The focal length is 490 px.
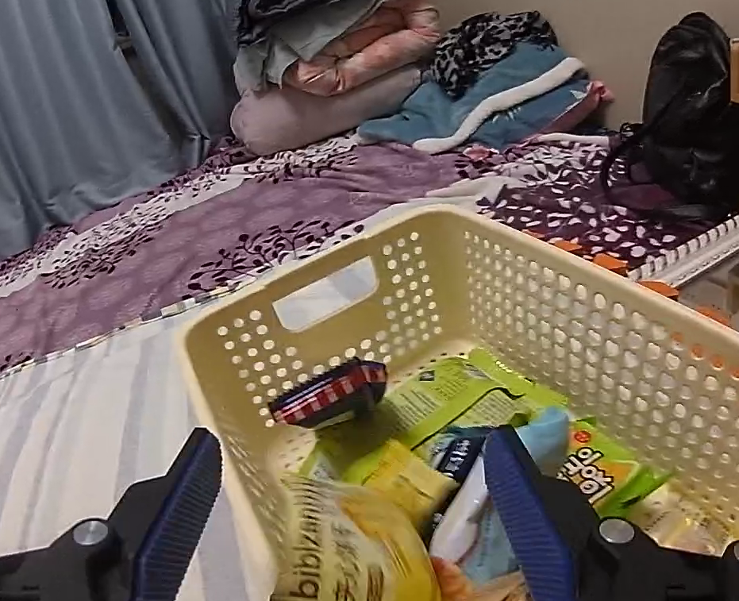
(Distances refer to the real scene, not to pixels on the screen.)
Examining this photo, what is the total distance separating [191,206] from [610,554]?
122.1 cm

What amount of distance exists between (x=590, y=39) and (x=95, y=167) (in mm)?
1477

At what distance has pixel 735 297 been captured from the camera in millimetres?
340

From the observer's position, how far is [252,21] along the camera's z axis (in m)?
1.10

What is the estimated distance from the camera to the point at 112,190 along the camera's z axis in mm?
1380

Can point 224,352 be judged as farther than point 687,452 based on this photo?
Yes

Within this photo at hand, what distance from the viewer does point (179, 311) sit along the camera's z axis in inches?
27.77

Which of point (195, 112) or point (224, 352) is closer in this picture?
point (224, 352)

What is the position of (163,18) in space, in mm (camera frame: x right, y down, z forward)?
(-636, -890, 1252)

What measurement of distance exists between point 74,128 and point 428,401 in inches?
59.60

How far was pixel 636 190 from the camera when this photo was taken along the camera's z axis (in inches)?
28.39

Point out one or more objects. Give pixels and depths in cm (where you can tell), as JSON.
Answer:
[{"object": "yellow snack pack", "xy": [360, 572]}, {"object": "purple floral bedspread", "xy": [194, 228], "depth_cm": 101.4}, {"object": "cream perforated basket", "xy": [631, 333], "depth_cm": 20.8}]

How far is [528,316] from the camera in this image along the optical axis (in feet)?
0.91

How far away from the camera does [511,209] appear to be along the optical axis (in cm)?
75.2

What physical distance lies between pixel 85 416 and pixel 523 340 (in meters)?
0.40

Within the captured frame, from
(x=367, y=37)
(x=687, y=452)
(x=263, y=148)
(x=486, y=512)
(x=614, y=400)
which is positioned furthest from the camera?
(x=263, y=148)

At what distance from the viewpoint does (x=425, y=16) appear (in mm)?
1194

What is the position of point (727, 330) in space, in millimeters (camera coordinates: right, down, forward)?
(146, 12, 160)
